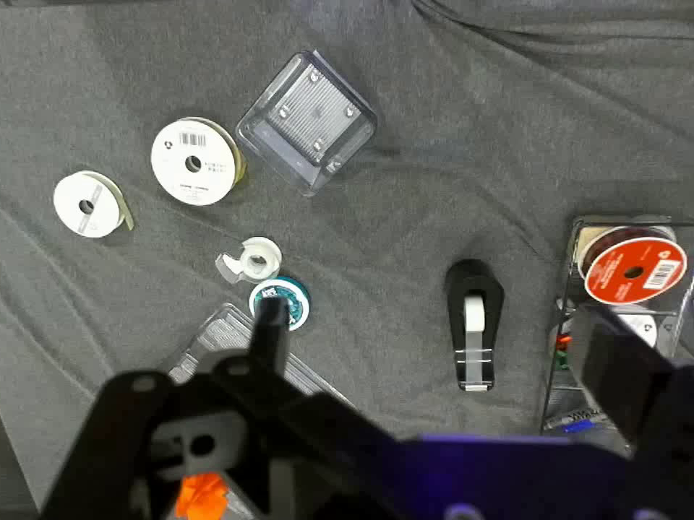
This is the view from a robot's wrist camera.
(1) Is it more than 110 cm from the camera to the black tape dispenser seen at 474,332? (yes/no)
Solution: no
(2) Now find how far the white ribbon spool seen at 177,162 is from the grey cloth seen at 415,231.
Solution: approximately 29.7 cm
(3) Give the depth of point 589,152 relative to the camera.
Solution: approximately 58.5 cm
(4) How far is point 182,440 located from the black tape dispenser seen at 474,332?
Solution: approximately 54.0 cm
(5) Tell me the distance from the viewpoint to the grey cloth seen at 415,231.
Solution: approximately 64.9 cm
